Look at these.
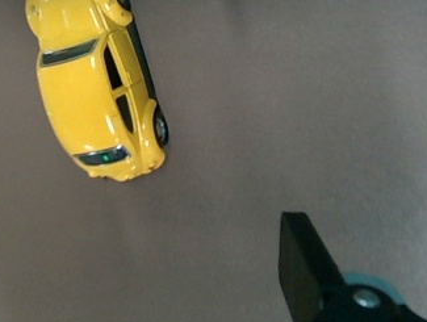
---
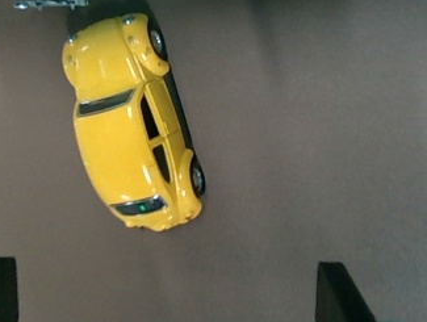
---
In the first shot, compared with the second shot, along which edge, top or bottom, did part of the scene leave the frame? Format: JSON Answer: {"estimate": "top"}
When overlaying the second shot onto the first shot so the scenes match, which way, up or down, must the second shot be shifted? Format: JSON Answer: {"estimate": "up"}
